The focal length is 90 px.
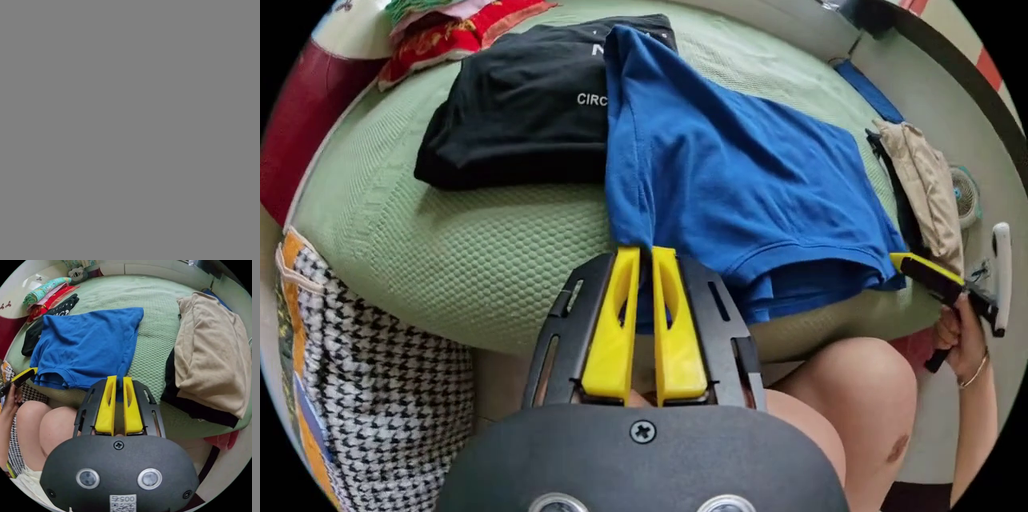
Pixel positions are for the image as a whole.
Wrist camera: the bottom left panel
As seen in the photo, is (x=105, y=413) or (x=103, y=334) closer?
(x=105, y=413)

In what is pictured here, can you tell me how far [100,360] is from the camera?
0.678 ft

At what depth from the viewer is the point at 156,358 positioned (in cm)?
20.7

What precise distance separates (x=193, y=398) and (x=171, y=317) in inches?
12.11

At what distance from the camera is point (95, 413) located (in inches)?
2.76

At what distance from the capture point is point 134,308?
0.244 metres

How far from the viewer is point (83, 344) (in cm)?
22.2

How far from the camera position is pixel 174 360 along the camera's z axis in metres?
0.143

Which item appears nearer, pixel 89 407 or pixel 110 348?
pixel 89 407

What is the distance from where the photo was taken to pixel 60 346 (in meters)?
0.227

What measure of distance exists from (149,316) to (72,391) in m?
0.364

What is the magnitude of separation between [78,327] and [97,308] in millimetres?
157

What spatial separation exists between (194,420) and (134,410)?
210mm

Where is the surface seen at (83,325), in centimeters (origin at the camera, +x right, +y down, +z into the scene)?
(-15.6, -22.6, 24.4)

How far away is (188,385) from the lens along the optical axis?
112mm

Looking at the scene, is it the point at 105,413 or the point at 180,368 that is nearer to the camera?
the point at 105,413

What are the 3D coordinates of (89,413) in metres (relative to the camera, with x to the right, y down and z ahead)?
(-0.031, 0.024, 0.069)
